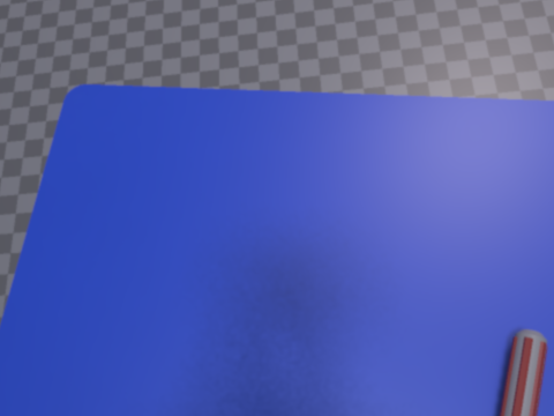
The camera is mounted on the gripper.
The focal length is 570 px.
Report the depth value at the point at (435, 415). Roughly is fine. Approximately 30 cm
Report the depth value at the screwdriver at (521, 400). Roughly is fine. Approximately 28 cm
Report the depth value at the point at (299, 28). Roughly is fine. Approximately 40 cm
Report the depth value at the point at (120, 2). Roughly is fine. Approximately 42 cm
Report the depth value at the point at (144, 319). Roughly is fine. Approximately 33 cm
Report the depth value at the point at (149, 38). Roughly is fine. Approximately 41 cm
